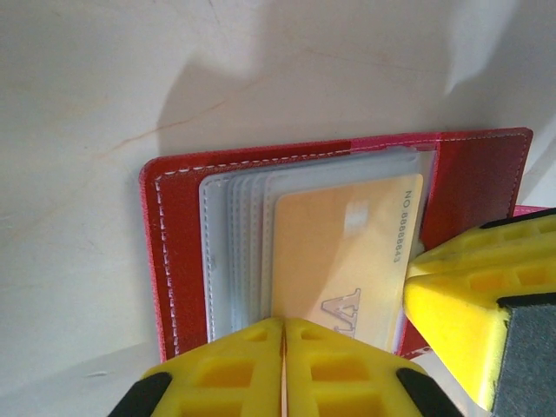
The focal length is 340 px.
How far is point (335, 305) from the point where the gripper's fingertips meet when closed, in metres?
0.02

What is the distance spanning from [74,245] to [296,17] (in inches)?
2.81

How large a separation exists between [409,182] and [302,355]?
0.06 meters

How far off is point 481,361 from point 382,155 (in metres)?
0.06

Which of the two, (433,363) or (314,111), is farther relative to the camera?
(433,363)

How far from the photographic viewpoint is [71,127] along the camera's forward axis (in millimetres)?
63

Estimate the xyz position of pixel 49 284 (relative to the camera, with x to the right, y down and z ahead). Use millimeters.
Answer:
(-47, 16, 70)

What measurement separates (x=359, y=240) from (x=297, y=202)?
1.03 inches

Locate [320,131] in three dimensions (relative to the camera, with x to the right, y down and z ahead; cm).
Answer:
(1.2, -2.1, 9.5)

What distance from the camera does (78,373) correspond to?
8.0 centimetres

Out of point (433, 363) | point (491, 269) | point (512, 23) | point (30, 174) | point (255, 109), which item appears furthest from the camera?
point (433, 363)

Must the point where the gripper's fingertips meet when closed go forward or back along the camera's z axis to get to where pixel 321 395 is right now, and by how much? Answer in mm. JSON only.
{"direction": "back", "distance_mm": 36}

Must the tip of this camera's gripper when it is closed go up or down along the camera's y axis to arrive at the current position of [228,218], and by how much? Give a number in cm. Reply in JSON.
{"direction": "up", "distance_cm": 3.2}

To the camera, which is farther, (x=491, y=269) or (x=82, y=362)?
(x=491, y=269)

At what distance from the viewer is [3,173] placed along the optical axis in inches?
2.37

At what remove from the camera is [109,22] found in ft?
0.20

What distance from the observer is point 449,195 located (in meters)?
0.13

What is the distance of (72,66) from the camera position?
6.0 cm

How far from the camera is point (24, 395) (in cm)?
7.5

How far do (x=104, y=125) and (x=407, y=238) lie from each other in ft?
0.29

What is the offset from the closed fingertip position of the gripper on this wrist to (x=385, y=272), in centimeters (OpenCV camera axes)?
(3.2, -1.4, 1.5)

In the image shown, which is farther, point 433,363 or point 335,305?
point 433,363

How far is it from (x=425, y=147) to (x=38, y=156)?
0.352 ft

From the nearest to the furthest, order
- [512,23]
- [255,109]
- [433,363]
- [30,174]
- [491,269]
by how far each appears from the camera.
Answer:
1. [30,174]
2. [255,109]
3. [491,269]
4. [512,23]
5. [433,363]

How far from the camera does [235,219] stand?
0.254 ft

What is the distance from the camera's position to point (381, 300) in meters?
0.11

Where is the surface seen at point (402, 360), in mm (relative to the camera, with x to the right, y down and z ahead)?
(25, 31, 68)
